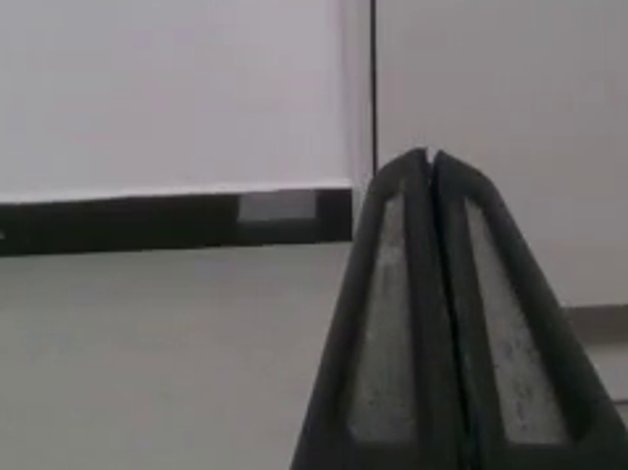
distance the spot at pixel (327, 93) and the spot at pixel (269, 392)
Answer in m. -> 0.284 m
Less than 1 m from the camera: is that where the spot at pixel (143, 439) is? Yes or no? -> yes
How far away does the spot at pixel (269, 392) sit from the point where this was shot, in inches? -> 30.6 in
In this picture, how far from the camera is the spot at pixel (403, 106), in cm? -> 55.0 cm
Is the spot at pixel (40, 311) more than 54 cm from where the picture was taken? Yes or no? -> yes
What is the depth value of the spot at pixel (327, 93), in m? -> 0.810 m
